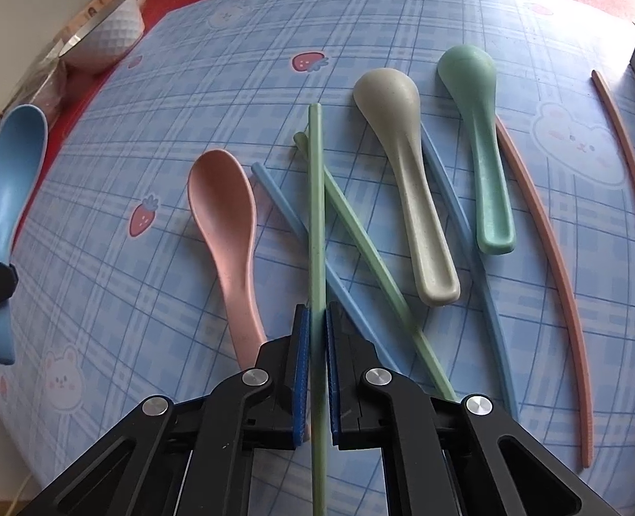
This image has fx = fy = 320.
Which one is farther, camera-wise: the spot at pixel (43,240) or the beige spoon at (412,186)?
the spot at pixel (43,240)
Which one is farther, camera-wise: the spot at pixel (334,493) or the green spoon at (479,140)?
the green spoon at (479,140)
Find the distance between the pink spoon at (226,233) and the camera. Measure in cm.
approximately 15.3 centimeters
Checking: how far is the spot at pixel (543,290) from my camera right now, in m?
approximately 0.112 meters
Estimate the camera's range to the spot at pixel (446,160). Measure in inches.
approximately 5.7 inches
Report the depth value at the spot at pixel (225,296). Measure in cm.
approximately 13.9 centimeters
